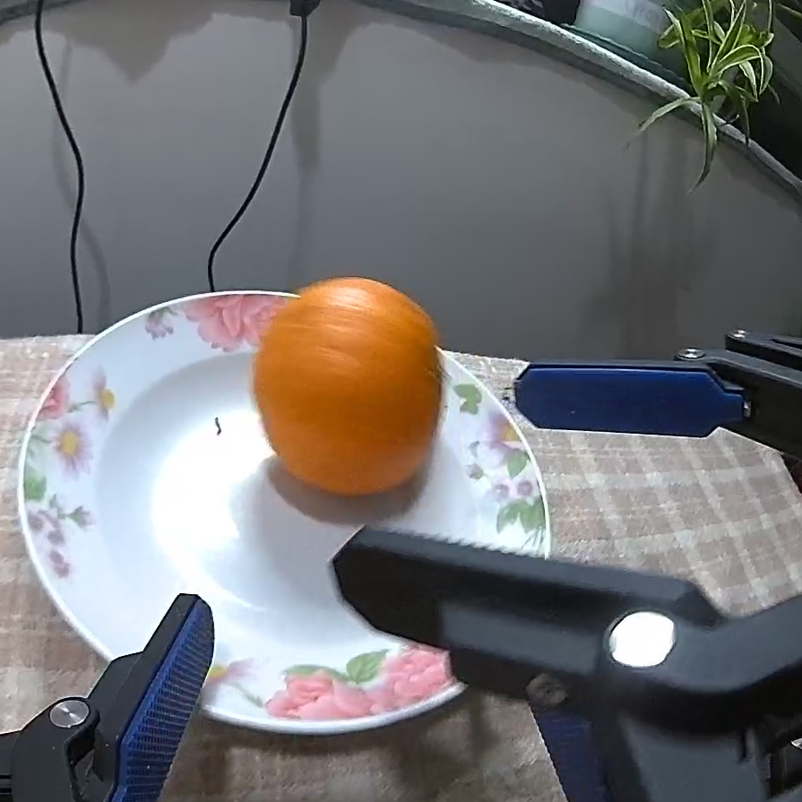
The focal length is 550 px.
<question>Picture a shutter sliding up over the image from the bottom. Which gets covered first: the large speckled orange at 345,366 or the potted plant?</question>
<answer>the large speckled orange</answer>
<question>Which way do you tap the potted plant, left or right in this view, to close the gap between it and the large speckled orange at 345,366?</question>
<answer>left</answer>
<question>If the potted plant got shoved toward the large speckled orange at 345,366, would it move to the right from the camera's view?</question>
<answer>no</answer>
